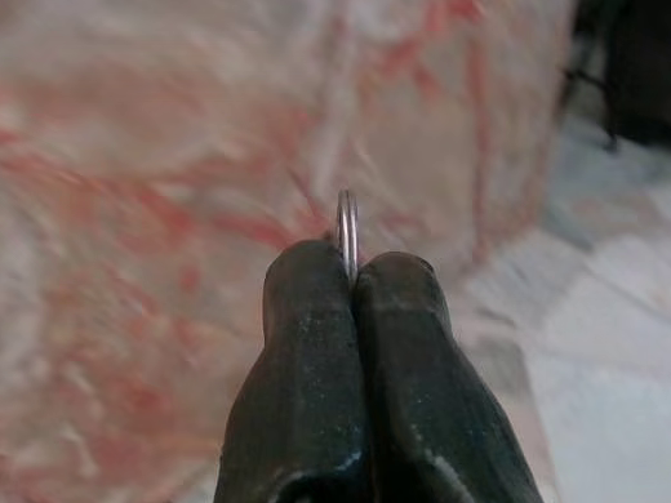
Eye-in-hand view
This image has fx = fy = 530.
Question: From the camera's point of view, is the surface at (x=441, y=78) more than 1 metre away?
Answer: nope

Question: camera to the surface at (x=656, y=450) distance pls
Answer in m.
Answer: 0.829 metres

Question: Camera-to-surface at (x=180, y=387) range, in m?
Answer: 0.504 metres

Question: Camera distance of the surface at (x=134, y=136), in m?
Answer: 0.357 metres

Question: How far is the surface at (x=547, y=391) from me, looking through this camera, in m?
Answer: 0.905 metres

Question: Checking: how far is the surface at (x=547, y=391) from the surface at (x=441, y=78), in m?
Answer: 0.610 metres

